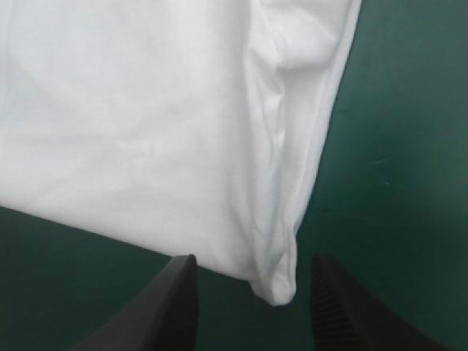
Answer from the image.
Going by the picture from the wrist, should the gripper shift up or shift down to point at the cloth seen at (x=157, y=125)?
Up
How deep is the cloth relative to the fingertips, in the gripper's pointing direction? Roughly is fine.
7 cm
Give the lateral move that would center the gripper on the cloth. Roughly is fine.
Left 4 cm
